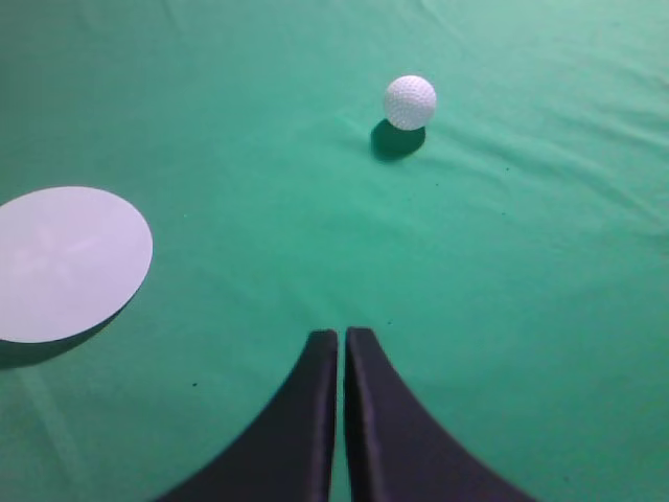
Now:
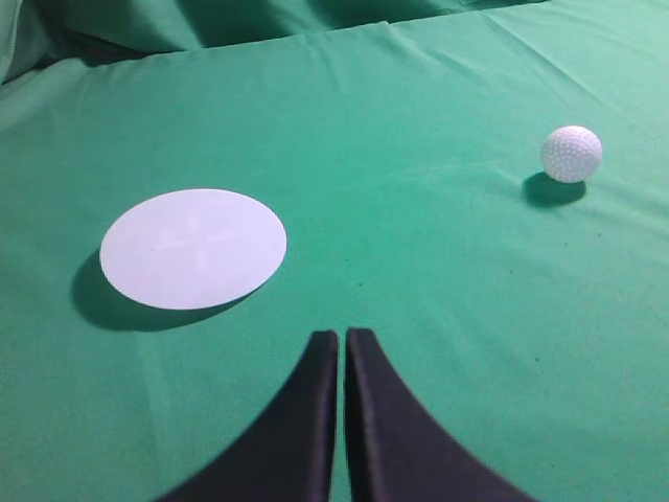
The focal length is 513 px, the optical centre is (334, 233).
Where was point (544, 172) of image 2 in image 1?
[387, 120]
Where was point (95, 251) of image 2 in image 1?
out of view
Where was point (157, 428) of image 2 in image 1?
[66, 463]
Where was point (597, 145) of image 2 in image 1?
[431, 95]
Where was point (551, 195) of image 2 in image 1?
[395, 145]
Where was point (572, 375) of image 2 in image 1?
[417, 332]
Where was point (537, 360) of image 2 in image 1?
[390, 323]
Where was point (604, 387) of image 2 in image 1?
[442, 338]
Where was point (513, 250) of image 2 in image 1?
[366, 213]
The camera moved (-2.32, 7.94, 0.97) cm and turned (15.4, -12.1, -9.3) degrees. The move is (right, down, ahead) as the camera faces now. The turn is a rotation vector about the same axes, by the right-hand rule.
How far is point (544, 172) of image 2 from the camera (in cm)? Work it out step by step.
Same point in image 1: (387, 120)
Lens distortion: small
With the camera's turn undone = (387, 120) rotated by (-15.4, 12.1, 9.3) degrees = (506, 277)
Disparity in y = 277 − 172 = 105 px
Pixels from centre = 277 − 233 = 44 px
Depth = (focal length × move down − pixels from centre × move ahead) ÷ disparity = (513 × 7.94 − 44 × 0.97) ÷ 105 = (4073.22 − 42.68) ÷ 105 = 4030.54 ÷ 105 = 38.4 cm
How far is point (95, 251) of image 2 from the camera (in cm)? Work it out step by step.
Same point in image 1: out of view, so can't triangulate
Estimated depth ≈ 36.0 cm
